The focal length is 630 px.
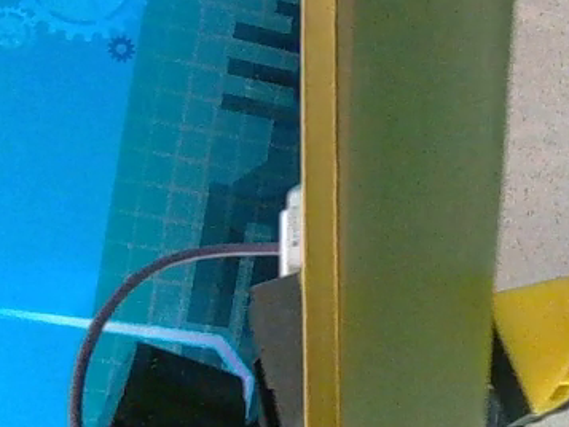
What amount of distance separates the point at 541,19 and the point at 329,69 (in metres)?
0.636

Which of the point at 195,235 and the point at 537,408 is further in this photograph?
the point at 195,235

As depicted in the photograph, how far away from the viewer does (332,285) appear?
79mm

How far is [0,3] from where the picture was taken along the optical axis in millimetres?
727

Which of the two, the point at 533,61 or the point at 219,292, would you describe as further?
the point at 219,292

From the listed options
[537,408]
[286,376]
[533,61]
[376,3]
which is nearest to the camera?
[376,3]

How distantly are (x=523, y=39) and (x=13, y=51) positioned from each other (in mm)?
564

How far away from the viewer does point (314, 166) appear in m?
0.079

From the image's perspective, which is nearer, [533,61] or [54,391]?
[533,61]

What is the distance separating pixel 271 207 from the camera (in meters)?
0.775

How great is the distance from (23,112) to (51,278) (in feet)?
0.631

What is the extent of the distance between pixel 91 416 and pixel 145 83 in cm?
40.4

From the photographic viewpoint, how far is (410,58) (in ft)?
0.398

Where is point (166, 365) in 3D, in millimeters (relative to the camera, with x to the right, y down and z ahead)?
(-55, 72, 295)

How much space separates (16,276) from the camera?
0.736m

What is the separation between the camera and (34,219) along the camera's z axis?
2.419 ft

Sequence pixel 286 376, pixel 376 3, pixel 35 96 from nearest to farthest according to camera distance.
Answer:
pixel 376 3 → pixel 286 376 → pixel 35 96

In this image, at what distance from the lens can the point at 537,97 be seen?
23.86 inches

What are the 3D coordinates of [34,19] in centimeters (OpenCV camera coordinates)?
(-28.2, -21.8, 73.2)

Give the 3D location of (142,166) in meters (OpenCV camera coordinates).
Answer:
(-0.167, -0.055, 0.753)

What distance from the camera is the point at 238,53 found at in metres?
0.763

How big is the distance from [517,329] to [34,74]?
2.113 ft

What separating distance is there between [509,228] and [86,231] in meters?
0.475
